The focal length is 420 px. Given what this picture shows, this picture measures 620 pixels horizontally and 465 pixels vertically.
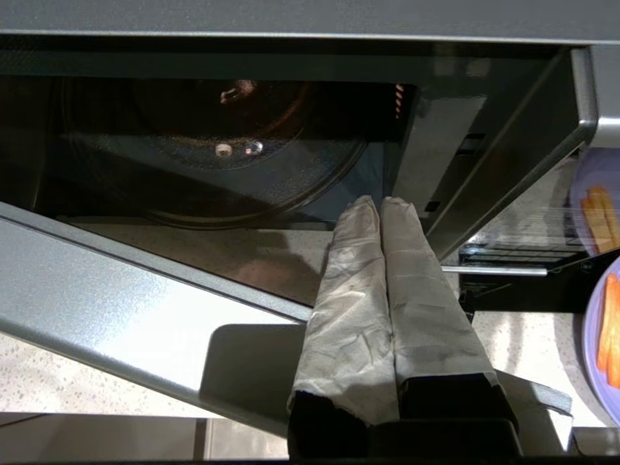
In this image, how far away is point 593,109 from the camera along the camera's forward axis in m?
0.129

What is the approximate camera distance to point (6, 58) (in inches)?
5.84

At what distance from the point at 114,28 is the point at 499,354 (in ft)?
1.228

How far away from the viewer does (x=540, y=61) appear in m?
0.139

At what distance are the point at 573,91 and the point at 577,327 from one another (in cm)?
31.7

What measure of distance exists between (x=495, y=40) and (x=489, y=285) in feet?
0.927

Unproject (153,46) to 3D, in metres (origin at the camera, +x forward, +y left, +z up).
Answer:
(0.140, 0.051, 0.061)

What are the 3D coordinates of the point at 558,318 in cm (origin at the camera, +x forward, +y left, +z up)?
(37.2, -23.0, -7.9)

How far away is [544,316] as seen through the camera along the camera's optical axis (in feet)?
1.226

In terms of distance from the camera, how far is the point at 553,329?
0.370 m

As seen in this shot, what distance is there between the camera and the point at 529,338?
14.57 inches

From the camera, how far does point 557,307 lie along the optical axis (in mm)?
373

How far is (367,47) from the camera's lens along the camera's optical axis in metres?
0.138

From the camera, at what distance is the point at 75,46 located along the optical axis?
0.464 ft

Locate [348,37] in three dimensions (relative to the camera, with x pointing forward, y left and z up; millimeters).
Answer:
(135, -13, 63)
